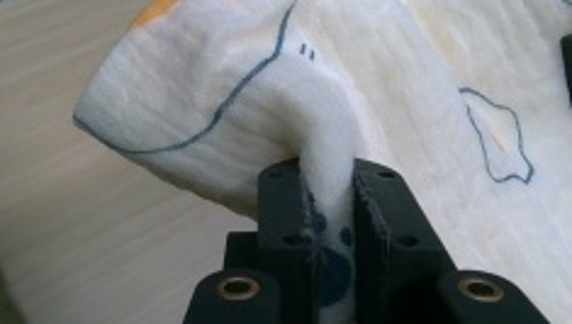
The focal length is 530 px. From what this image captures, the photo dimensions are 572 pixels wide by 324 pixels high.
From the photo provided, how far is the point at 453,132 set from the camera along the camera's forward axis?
110 millimetres

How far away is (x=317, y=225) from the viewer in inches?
3.60

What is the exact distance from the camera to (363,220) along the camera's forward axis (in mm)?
86

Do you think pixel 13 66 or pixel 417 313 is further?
pixel 13 66

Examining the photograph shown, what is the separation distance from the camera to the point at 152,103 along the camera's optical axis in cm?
9.2

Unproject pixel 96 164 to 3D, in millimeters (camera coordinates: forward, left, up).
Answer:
(344, 124, -2)

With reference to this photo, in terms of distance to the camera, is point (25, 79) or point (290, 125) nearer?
point (290, 125)

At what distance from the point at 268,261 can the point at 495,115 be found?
0.077m

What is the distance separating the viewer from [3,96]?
0.366 m

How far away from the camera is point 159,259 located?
0.311 metres

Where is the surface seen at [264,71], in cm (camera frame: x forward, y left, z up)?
(9.5, 0.4, 1.6)

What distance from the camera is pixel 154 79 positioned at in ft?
0.302

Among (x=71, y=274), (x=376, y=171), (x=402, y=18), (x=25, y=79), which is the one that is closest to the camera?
(x=376, y=171)

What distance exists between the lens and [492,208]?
111mm

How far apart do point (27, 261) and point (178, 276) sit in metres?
0.085

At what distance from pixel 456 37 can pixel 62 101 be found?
0.312 m

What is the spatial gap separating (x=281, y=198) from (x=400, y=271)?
2.3 cm

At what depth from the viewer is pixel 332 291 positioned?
9.0 centimetres

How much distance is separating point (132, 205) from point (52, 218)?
0.047 metres

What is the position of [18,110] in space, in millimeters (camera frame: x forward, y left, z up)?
(360, 184, 35)

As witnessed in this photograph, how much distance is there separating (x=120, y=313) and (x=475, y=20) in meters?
0.239

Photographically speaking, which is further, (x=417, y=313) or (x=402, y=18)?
(x=402, y=18)

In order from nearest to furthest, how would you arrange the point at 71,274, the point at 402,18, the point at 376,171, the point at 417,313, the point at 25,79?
the point at 417,313 → the point at 376,171 → the point at 402,18 → the point at 71,274 → the point at 25,79
